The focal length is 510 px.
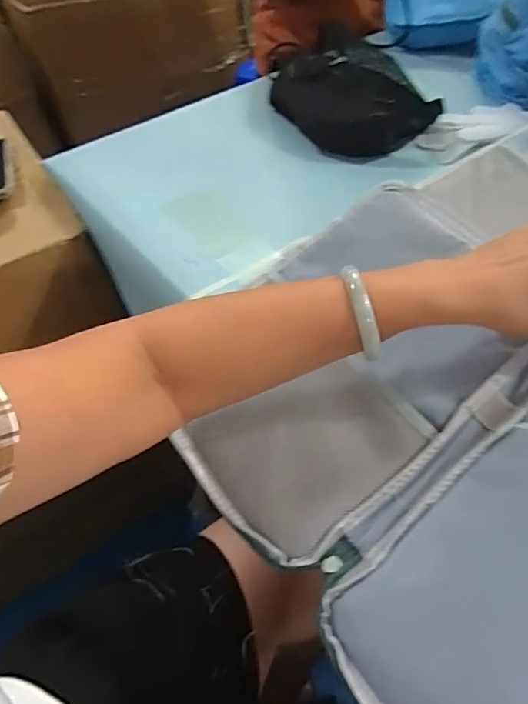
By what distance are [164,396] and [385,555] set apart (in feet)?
0.59

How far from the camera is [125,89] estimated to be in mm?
1339

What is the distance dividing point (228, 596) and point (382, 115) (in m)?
0.57

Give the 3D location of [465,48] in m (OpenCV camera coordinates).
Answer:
(0.329, -0.487, 0.765)

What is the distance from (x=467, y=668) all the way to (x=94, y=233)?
56.4 cm

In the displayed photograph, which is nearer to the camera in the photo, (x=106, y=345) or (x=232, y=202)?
(x=106, y=345)

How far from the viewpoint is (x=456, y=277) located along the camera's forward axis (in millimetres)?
312

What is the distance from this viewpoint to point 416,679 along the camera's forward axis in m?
0.29

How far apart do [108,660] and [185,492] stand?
1.670ft

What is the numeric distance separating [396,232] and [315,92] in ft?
1.06

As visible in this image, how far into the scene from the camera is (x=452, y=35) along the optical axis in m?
0.77

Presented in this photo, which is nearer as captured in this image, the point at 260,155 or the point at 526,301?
the point at 526,301

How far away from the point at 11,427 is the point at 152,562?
0.33 metres

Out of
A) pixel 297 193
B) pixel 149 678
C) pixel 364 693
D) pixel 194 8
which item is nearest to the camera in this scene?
pixel 364 693

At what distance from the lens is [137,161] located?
27.60 inches

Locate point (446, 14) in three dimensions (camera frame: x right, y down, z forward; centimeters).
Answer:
(30.3, -54.9, 77.8)

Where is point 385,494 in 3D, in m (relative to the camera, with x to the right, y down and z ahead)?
(0.088, 0.099, 0.346)

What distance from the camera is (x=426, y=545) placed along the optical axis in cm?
33.0

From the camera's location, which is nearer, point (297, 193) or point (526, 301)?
point (526, 301)

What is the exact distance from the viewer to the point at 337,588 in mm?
331

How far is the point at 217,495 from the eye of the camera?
0.38 metres

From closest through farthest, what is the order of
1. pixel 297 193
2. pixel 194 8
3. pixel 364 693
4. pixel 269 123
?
pixel 364 693, pixel 297 193, pixel 269 123, pixel 194 8

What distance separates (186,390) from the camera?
329 mm
